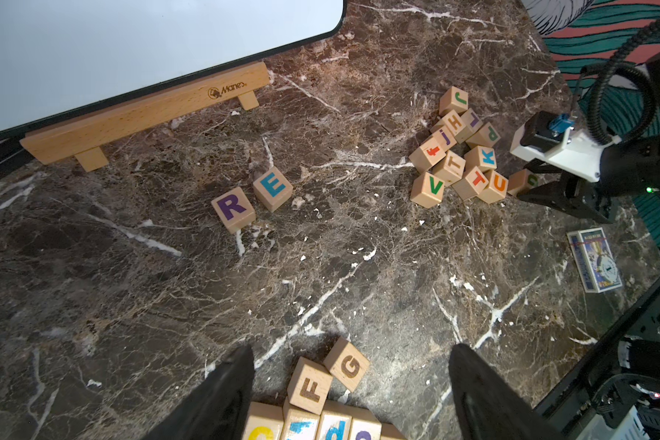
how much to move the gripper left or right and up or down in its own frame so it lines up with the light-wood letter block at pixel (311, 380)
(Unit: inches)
It's 1.3 in to the left and 5.3 in down in the gripper's frame.
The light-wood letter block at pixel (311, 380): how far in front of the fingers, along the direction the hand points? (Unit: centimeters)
7.2 cm in the pointing direction.
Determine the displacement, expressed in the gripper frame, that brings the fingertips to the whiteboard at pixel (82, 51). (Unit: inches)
Using the gripper's own axes, the move from the fingertips to the whiteboard at pixel (82, 51) is 7.6 in to the left, 4.2 in up and 5.8 in forward.
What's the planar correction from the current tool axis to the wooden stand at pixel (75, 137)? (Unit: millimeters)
The alignment correction needed for the wooden stand at pixel (75, 137) in the gripper's own frame is 207 mm to the left and 52 mm up.
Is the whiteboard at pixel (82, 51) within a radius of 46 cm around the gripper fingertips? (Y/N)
Y
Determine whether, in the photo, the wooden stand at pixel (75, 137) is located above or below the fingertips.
The wooden stand at pixel (75, 137) appears above the fingertips in the photo.
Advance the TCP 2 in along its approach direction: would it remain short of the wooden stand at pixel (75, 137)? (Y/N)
Y
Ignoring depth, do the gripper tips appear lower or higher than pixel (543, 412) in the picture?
The gripper tips are higher in the picture.
